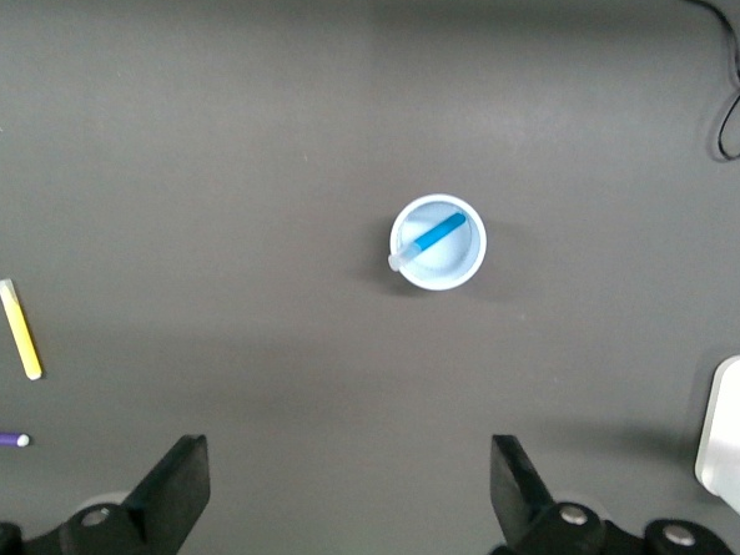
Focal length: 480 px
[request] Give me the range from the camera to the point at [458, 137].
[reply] 53.8 cm
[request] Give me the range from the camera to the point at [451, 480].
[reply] 60.2 cm
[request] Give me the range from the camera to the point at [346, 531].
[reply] 62.7 cm
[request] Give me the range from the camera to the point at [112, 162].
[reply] 58.0 cm
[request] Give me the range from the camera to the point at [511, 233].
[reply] 54.9 cm
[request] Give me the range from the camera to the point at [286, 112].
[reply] 55.2 cm
